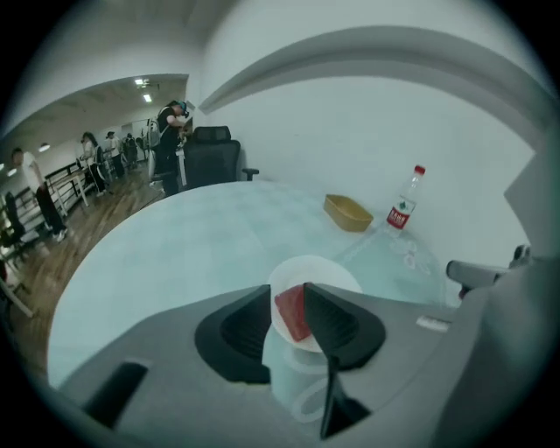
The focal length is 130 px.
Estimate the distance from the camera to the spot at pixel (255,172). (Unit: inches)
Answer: ~32.7 inches.
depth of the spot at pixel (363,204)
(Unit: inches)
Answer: ~22.7 inches.
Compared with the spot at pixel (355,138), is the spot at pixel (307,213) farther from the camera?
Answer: No.
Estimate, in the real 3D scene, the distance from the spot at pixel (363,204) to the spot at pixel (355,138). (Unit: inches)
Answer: ~12.5 inches.
